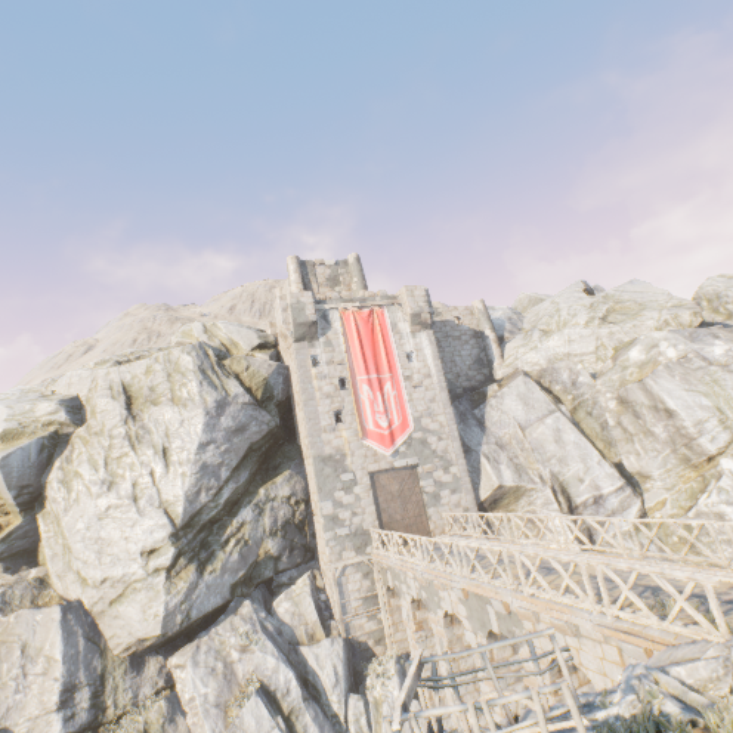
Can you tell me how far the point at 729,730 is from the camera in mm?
6911

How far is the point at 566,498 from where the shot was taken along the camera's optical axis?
92.0 ft

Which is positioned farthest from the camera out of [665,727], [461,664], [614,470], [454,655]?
[614,470]

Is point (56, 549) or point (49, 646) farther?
point (56, 549)

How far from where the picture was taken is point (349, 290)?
35094mm

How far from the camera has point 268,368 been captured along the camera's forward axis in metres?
28.3

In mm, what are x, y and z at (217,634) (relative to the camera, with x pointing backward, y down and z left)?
(-21880, 11938, 6710)

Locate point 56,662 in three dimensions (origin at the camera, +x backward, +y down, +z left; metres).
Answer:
(-19.42, 11.88, 12.51)

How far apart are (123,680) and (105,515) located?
6758mm

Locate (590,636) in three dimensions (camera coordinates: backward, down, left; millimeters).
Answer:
(-12109, 6354, -5270)

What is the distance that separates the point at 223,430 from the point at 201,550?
18.7ft

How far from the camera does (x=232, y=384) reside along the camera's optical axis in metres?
26.3

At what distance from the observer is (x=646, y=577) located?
45.3ft

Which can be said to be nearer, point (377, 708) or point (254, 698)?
point (254, 698)

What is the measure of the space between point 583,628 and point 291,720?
1411cm

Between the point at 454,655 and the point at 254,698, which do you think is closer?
the point at 454,655

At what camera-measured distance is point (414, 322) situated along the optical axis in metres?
29.8

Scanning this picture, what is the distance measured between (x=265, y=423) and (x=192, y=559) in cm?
752

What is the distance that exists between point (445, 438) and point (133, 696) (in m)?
19.0

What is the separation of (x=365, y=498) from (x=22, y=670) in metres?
16.1

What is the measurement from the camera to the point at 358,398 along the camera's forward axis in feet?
89.8

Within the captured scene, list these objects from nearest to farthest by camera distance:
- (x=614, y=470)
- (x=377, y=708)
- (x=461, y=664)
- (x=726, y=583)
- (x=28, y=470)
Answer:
(x=726, y=583), (x=461, y=664), (x=377, y=708), (x=28, y=470), (x=614, y=470)

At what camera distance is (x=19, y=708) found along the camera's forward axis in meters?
18.4
